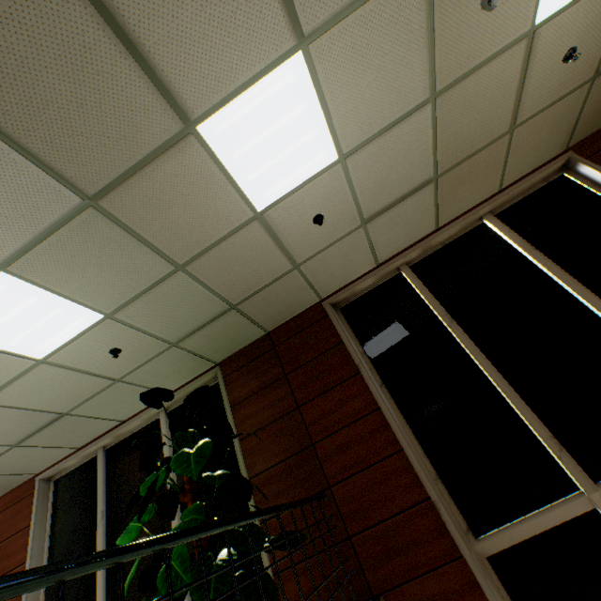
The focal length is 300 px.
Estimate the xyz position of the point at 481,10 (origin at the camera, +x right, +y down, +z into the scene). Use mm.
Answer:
(1463, -2344, 2432)

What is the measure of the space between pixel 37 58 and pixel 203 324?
2917 mm

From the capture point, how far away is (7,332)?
9.86 feet

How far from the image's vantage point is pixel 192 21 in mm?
1850

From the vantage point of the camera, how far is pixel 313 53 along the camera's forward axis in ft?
7.25

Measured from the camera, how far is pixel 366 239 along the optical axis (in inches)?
159

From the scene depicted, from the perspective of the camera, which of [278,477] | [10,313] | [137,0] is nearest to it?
[137,0]

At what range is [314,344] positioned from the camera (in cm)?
443

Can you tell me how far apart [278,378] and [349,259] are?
2008mm

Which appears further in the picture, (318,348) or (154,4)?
(318,348)

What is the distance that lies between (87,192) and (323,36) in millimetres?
2109

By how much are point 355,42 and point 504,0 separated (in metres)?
1.35

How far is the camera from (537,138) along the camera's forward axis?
12.5ft

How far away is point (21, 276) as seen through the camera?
104 inches

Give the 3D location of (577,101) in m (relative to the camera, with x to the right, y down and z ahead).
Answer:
(3.31, -2.38, 3.60)

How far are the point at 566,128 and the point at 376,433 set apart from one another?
458 cm

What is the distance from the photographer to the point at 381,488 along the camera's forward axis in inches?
131

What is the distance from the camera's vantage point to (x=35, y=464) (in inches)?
203

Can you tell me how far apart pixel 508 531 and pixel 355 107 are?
13.9 feet

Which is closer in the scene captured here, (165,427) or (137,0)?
(137,0)

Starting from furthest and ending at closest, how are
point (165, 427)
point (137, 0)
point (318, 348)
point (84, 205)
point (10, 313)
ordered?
point (165, 427)
point (318, 348)
point (10, 313)
point (84, 205)
point (137, 0)

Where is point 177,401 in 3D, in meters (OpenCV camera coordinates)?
(-2.09, 1.73, 5.14)
